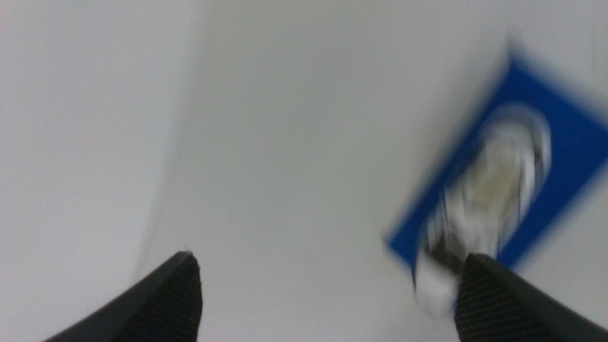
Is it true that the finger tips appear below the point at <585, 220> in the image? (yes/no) yes
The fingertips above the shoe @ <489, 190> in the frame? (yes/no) no
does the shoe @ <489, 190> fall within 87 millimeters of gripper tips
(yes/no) no
